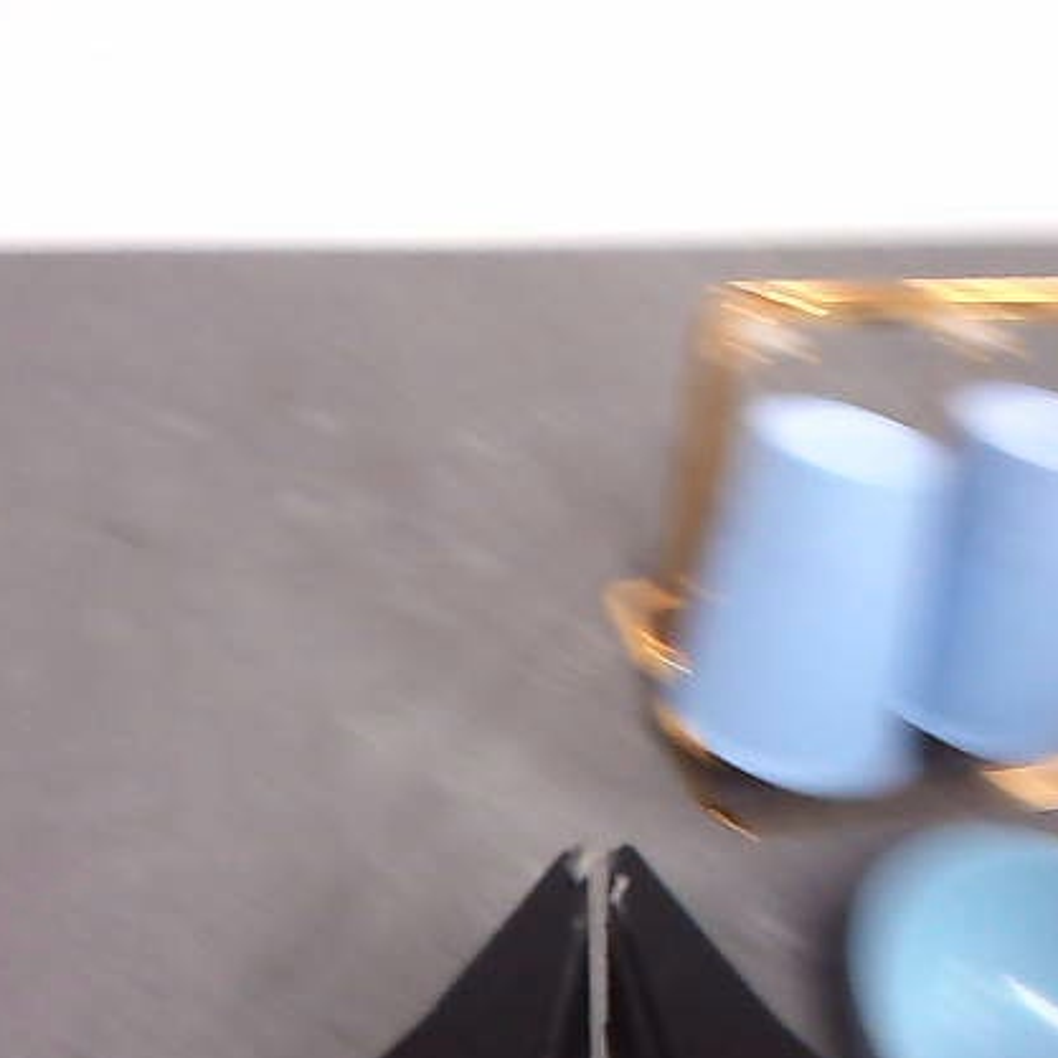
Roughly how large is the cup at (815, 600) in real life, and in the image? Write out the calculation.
Actual size ≈ 12.8 cm
Edge pixels: (779, 785), (855, 406)
Size in pixels = √((855 - 779)² + (785 - 406)²) = 387 px
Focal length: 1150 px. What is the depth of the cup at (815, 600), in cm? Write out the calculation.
Distance = focal length · actual size / size in pixels = 1150 · 12.8 / 387 = 38.0 cm
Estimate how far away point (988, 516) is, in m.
0.38
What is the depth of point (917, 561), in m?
0.38
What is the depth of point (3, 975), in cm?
35.8
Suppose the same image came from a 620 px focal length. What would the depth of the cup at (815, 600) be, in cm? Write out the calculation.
Distance = focal length · actual size / size in pixels = 620 · 12.8 / 387 = 20.5 cm
